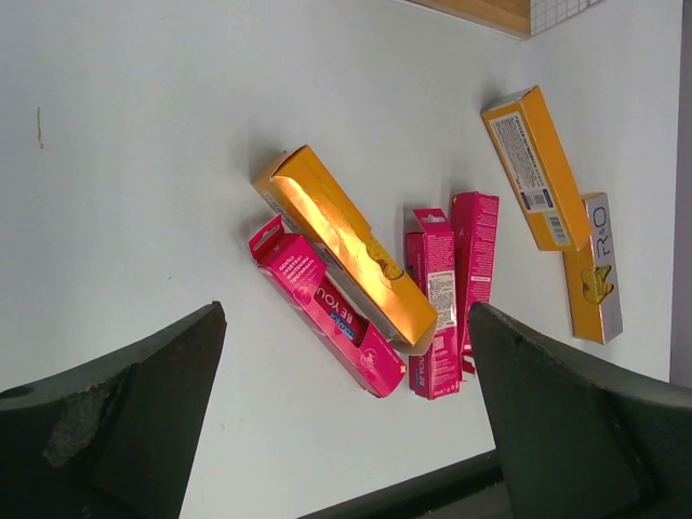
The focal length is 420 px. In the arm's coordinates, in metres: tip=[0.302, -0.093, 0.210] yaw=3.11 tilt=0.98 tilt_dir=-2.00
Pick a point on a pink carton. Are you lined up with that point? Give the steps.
Pink carton: at (284, 256)
Going straight down, the gripper lands at: (219, 284)
Offset right in the picture: about 0.040 m
Offset up in the picture: about 0.021 m
Picture right, in the arm's axes = (cos(yaw), sin(yaw)) = (cos(3.11), sin(3.11)) = (-1.000, 0.032)
Picture up, in the arm's axes = (-sin(yaw), cos(yaw)) = (-0.032, -1.000)
Move = offset right * picture right + offset up * picture up = 0.040 * (-1.000, 0.032) + 0.021 * (-0.032, -1.000) = (-0.041, -0.020) m
Goal = tip + move = (0.302, -0.093) + (-0.041, -0.020) = (0.261, -0.113) m
Length of the move = sqrt((-0.041)^2 + (-0.020)^2) = 0.046 m
Lined up (within 0.02 m)? 0.046 >= 0.02, so no
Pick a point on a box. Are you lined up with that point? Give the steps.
Box: at (520, 124)
Going straight down, the gripper lands at: (219, 284)
Offset right in the picture: about 0.294 m
Offset up in the picture: about 0.154 m
Picture right, in the arm's axes = (cos(yaw), sin(yaw)) = (cos(3.11), sin(3.11)) = (-1.000, 0.032)
Picture up, in the arm's axes = (-sin(yaw), cos(yaw)) = (-0.032, -1.000)
Move = offset right * picture right + offset up * picture up = 0.294 * (-1.000, 0.032) + 0.154 * (-0.032, -1.000) = (-0.299, -0.145) m
Goal = tip + move = (0.302, -0.093) + (-0.299, -0.145) = (0.003, -0.238) m
Length of the move = sqrt((-0.299)^2 + (-0.145)^2) = 0.332 m
Lined up (within 0.02 m)? 0.332 >= 0.02, so no
